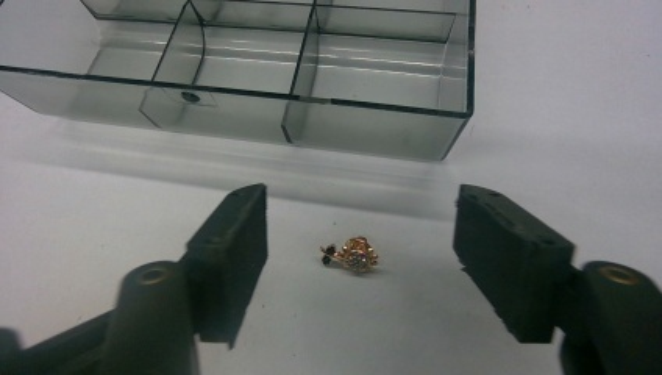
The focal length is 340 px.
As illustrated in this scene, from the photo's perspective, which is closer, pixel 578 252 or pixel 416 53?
pixel 578 252

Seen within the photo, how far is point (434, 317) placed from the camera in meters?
0.121

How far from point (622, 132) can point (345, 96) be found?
0.387 ft

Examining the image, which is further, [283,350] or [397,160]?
[397,160]

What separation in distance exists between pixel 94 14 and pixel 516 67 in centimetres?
20.9

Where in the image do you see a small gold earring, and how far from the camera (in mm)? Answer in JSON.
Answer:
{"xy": [353, 255], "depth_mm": 125}

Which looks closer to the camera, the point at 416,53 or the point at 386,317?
the point at 386,317

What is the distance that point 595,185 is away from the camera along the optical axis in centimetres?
13.4

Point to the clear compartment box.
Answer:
(313, 86)

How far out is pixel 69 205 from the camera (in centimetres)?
14.9

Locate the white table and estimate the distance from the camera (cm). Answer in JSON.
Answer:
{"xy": [117, 235], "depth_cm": 14.2}

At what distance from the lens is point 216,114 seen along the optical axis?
0.415 feet

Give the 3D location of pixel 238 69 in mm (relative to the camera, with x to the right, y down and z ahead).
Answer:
(-45, -58, 166)

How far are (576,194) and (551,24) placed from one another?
89 millimetres

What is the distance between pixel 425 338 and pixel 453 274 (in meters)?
0.025

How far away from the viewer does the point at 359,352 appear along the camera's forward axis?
11.9 centimetres

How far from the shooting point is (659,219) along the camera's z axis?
12.8 cm

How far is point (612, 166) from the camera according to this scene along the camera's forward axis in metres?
0.136

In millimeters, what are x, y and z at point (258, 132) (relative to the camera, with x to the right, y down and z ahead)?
(-29, -23, 136)

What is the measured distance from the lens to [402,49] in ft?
0.521
